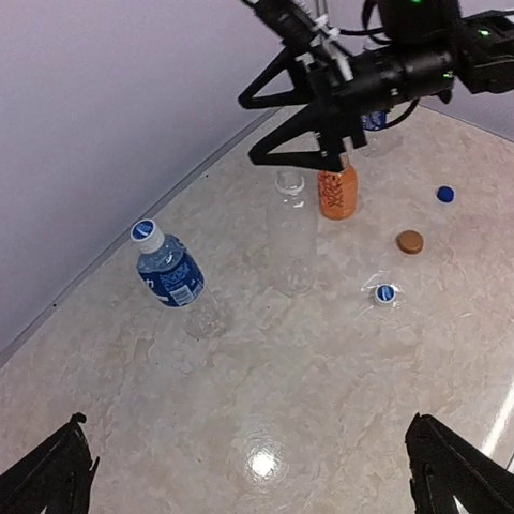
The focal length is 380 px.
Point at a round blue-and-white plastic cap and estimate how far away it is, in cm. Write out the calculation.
Location: (146, 232)
Opposite edges: (137, 223), (157, 248)
Size in pixels = √((157 - 137)² + (248 - 223)²) = 32 px
True size ≈ 3.4 cm
Depth = focal length · true size / size in pixels = 380 · 3.4 / 32 = 40.4 cm
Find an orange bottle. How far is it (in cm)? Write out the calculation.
Location: (338, 187)
Opposite edges: (318, 186), (357, 186)
Size in pixels = 357 - 318 = 39 px
True size ≈ 6.1 cm
Depth = focal length · true size / size in pixels = 380 · 6.1 / 39 = 59.4 cm
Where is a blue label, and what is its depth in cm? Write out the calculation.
Location: (176, 286)
Opposite edges: (153, 292), (200, 272)
Size in pixels = √((200 - 153)² + (292 - 272)²) = 51 px
True size ≈ 6.0 cm
Depth = focal length · true size / size in pixels = 380 · 6.0 / 51 = 44.7 cm
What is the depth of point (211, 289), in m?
0.579
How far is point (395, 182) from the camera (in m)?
0.636
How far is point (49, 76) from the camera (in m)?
0.461
